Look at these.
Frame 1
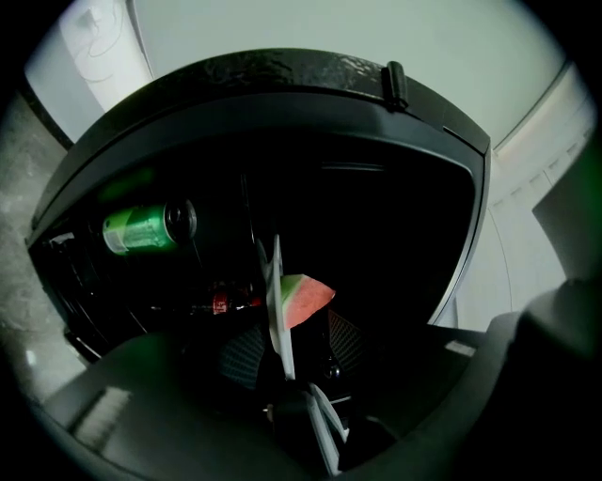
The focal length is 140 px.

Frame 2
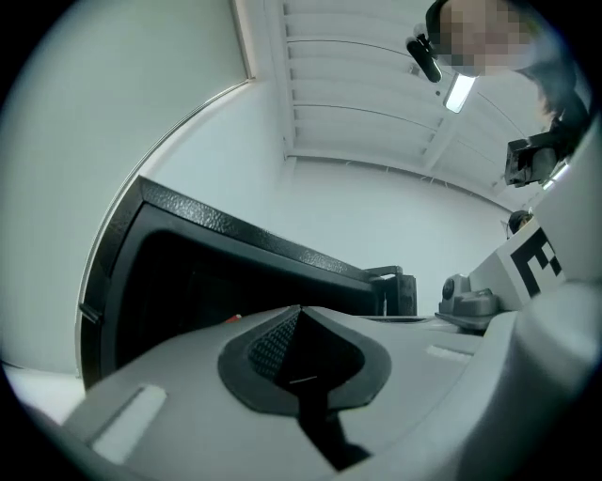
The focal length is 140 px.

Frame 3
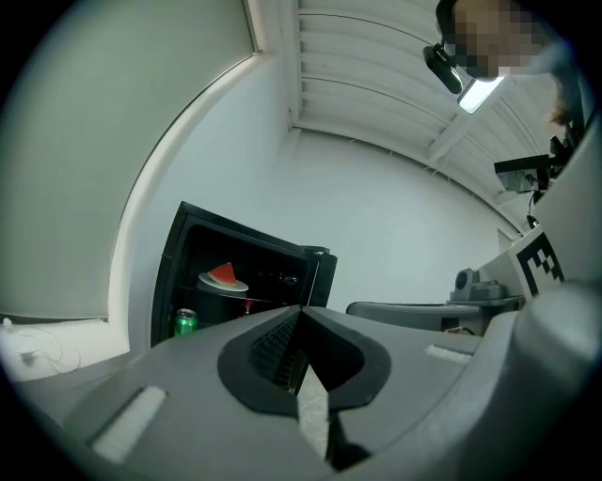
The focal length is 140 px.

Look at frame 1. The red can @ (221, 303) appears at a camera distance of 223 millimetres.
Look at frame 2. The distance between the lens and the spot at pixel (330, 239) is 1298 millimetres.
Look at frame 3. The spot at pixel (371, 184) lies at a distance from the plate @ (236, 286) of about 1694 millimetres.
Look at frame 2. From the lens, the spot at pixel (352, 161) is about 1724 millimetres away.
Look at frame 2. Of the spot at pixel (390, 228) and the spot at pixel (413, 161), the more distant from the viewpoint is the spot at pixel (413, 161).
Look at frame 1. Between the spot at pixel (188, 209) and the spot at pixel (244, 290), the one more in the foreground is the spot at pixel (188, 209).
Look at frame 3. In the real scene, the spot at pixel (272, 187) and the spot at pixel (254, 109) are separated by 779 millimetres, point to point.
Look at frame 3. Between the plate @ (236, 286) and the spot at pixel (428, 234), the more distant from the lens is the spot at pixel (428, 234).
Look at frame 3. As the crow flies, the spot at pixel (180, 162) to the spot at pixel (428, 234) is 2313 millimetres.
